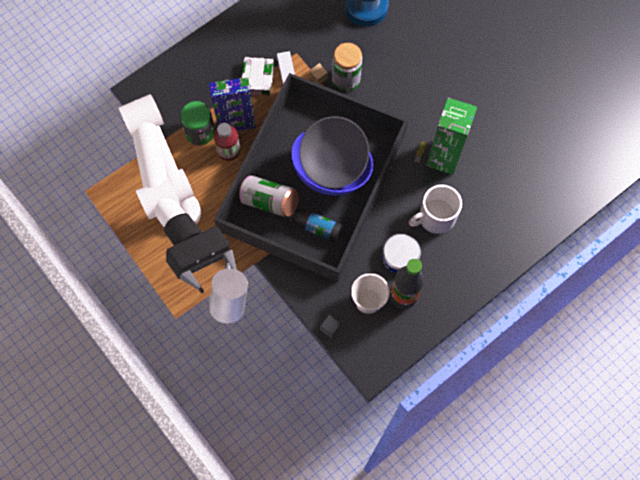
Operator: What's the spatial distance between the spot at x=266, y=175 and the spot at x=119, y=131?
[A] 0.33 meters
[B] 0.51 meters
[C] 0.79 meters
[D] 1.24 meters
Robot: D
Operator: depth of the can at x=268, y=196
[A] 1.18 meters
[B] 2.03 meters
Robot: B
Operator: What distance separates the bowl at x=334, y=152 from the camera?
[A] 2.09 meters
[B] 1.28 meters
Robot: A
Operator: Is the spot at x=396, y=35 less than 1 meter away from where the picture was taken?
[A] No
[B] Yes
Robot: A
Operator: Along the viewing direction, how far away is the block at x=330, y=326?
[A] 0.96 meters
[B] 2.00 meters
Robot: B
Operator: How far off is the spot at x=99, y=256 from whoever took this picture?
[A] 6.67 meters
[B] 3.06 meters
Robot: B
